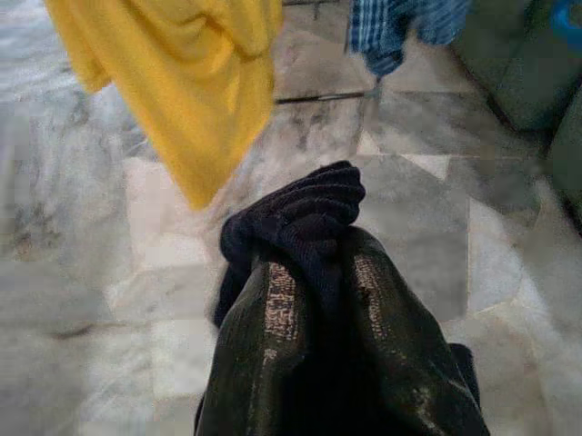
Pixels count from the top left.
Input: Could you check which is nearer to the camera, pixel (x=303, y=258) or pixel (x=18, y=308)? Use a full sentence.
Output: Comparing how far pixel (x=303, y=258) and pixel (x=18, y=308) are from the camera, the nearer is pixel (x=303, y=258).
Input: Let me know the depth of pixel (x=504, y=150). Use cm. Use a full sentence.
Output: Pixel (x=504, y=150) is at a depth of 101.1cm.
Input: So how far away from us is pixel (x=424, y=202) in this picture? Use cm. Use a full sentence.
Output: The camera sees pixel (x=424, y=202) at a depth of 91.6cm.
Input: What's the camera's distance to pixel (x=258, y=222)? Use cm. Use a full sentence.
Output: The camera is separated from pixel (x=258, y=222) by 8.1cm.
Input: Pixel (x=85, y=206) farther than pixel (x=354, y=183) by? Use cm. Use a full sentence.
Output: Depth-wise, pixel (x=85, y=206) exceeds pixel (x=354, y=183) by 83.9cm.
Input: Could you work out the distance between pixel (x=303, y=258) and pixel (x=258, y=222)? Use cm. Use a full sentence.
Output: The real-world distance between pixel (x=303, y=258) and pixel (x=258, y=222) is approximately 1.7cm.
